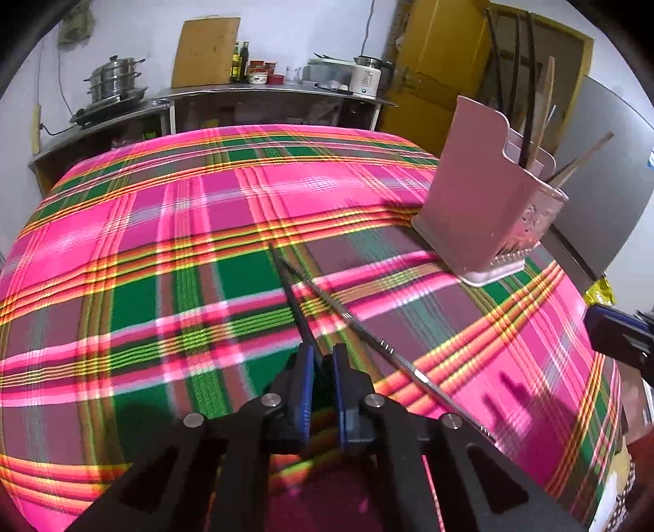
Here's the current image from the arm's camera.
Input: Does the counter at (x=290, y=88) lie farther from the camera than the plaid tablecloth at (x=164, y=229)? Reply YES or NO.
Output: YES.
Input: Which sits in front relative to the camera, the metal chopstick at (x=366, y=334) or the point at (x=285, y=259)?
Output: The metal chopstick at (x=366, y=334).
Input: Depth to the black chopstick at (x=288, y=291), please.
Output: 155mm.
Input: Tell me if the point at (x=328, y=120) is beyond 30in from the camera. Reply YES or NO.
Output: YES.
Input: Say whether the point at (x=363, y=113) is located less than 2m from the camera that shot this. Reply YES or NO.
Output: YES.
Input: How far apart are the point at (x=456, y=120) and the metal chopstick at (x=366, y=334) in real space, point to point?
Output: 188mm.
